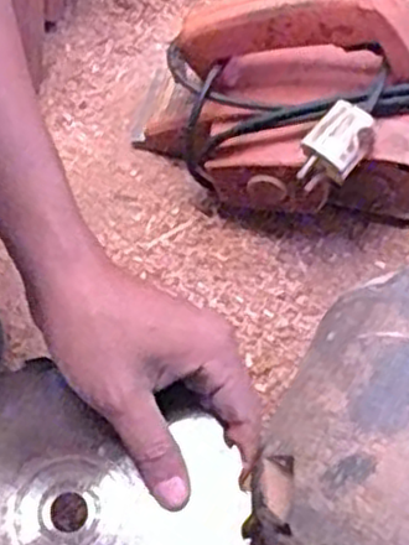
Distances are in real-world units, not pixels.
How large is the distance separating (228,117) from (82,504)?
31.5 cm

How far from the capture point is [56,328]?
1.369 ft

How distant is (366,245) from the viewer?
2.231 ft

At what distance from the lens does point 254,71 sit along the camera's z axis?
0.661m

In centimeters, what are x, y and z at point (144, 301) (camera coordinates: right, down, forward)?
(-3.0, 1.4, 42.4)

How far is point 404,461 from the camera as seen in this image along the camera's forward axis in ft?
1.249

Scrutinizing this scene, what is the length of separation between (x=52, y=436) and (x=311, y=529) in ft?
0.472

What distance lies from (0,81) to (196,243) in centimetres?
26.6

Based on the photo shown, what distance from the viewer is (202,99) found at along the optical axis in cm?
65.1

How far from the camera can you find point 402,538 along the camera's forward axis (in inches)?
14.78

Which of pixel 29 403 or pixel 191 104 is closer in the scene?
pixel 29 403

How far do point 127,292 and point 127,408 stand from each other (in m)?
0.056

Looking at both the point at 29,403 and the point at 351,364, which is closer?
the point at 351,364

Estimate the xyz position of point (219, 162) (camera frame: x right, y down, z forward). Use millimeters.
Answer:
(10, -80, 638)

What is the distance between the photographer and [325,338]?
452 mm

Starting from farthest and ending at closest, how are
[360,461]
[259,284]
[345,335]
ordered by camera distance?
[259,284], [345,335], [360,461]

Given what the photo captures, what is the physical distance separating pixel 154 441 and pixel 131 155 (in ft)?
1.134

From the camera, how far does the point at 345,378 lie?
0.418 m

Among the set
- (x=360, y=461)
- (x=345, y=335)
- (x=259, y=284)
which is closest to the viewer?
(x=360, y=461)

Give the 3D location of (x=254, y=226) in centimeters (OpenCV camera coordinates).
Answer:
(3.8, -3.6, 68.1)

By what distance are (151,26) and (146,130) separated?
14.7cm

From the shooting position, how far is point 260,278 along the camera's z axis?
651 mm

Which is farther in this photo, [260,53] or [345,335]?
[260,53]
